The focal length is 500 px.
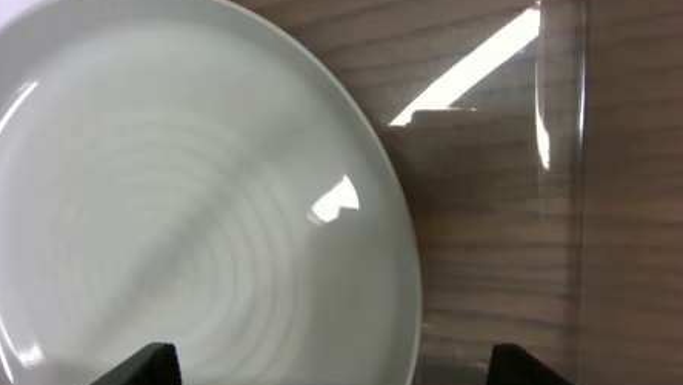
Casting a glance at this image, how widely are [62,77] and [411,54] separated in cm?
12.4

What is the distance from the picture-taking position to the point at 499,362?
0.293 feet

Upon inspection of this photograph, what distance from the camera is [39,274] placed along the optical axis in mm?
184

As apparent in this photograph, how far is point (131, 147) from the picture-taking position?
0.17m

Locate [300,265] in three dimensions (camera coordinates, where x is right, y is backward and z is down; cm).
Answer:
(-1.4, -16.4, 2.4)

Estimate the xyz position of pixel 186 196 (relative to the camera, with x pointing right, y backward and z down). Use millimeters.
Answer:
(-53, -171, 1)

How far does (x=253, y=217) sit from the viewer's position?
0.17 meters

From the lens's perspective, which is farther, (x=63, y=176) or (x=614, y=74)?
(x=63, y=176)

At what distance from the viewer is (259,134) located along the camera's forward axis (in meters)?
0.16

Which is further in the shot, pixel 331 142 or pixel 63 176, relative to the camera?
pixel 63 176

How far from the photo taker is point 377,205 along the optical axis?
156 millimetres

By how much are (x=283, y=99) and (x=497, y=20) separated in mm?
72

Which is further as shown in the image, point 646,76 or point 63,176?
point 63,176

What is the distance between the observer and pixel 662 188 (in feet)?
0.50

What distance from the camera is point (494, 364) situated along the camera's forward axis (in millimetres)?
92

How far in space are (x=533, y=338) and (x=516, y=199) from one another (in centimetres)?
4.5

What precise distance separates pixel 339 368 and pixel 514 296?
0.206 feet

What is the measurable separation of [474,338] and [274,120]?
3.83 inches

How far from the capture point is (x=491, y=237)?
16.4 centimetres

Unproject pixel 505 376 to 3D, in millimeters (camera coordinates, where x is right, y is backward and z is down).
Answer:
(28, -87, 32)

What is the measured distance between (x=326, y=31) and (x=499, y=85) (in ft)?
0.20
